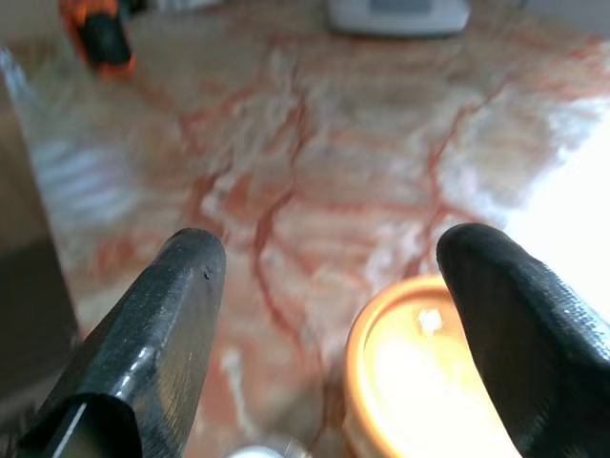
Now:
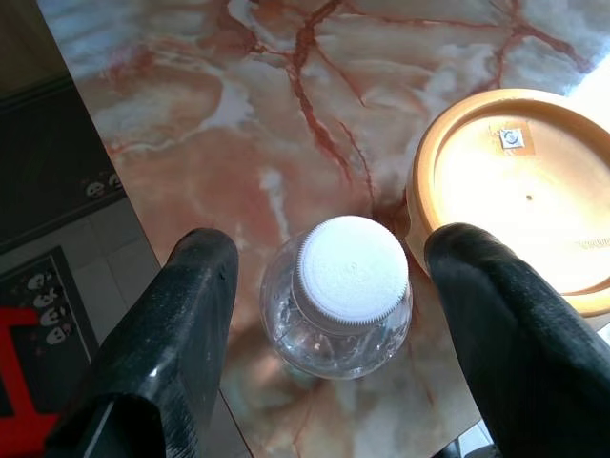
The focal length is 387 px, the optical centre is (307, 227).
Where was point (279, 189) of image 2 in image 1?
[238, 368]
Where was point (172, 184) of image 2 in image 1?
hidden
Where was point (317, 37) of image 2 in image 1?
[275, 225]
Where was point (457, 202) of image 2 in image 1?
[386, 384]
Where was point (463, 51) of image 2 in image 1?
[397, 229]
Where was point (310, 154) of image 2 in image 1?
[266, 332]
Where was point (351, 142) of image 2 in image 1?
[302, 319]
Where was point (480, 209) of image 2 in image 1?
[408, 389]
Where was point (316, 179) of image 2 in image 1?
[272, 357]
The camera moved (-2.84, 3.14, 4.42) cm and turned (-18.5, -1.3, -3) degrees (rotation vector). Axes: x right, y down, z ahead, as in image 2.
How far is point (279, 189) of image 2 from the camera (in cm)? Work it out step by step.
Same point in image 1: (238, 368)
Lens distortion: small
With the camera's turn undone = (238, 368) rotated by (18.5, 1.3, 3) degrees = (247, 234)
Parallax in y = 234 − 189 = 45 px
Pixels from centre = 234 − 227 = 7 px
Depth = (focal length × move down − pixels from centre × move ahead) ÷ parallax = (387 × 3.14 − 7 × 4.42) ÷ 45 = (1215.18 − 30.94) ÷ 45 = 1184.24 ÷ 45 = 26.3 cm
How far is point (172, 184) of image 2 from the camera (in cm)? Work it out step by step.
Same point in image 1: hidden, so can't triangulate
Depth ≈ 25.7 cm
